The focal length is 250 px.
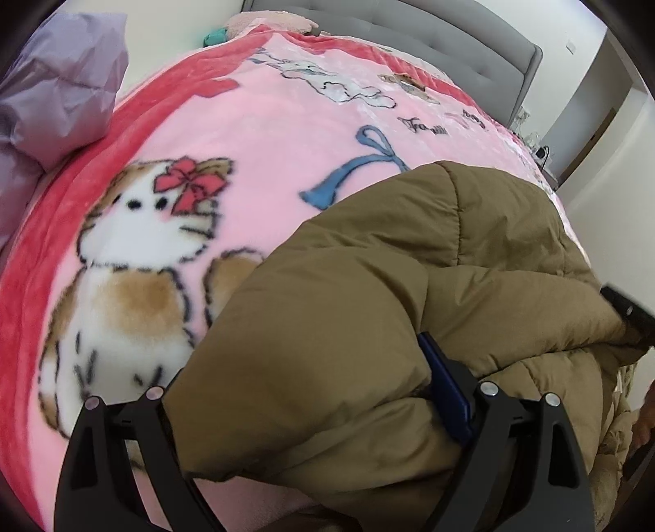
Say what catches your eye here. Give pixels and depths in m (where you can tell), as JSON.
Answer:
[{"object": "large brown puffer jacket", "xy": [409, 286], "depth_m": 0.104}, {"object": "lilac garment", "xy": [57, 90]}, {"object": "pink cartoon blanket", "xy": [266, 135], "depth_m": 0.233}]

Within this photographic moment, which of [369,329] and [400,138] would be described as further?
[400,138]

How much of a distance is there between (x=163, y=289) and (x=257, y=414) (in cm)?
10.9

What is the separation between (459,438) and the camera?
6.1cm

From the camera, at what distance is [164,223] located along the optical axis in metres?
0.15

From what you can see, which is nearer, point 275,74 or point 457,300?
point 457,300

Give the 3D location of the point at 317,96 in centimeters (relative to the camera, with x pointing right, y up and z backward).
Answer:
(-1.1, 28.5, -32.6)

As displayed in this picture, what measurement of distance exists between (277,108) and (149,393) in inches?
13.17

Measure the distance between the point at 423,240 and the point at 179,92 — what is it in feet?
1.25

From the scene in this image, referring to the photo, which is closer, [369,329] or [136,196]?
[369,329]

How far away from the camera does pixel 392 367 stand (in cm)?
7.9

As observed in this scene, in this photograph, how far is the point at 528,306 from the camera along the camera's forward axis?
0.327 feet

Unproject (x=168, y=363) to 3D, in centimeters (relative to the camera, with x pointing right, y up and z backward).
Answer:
(-8.6, -4.8, -11.3)

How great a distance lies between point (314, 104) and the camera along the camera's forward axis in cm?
30.4

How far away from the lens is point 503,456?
0.04 m

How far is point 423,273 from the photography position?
11.2cm

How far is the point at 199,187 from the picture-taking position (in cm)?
17.4

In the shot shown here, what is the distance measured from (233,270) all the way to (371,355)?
4.21 inches
